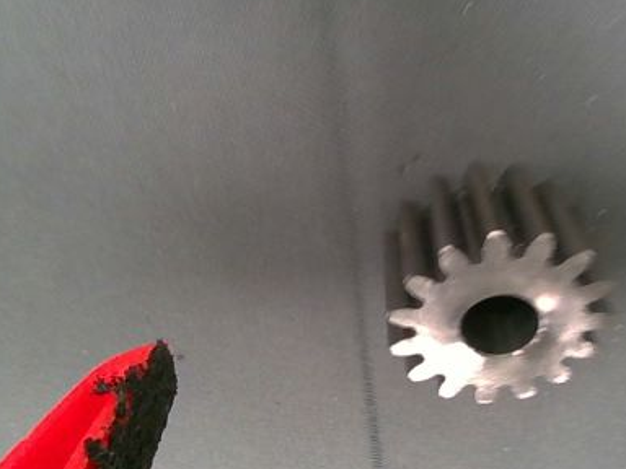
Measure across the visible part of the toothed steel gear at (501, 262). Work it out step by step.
True size ≈ 4.5 cm
Endpoints: (490, 400), (509, 170)
Size in pixels = √((509 − 490)² + (400 − 170)²) = 231 px
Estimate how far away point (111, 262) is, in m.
0.134
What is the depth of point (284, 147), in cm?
12.1
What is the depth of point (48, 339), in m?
0.146
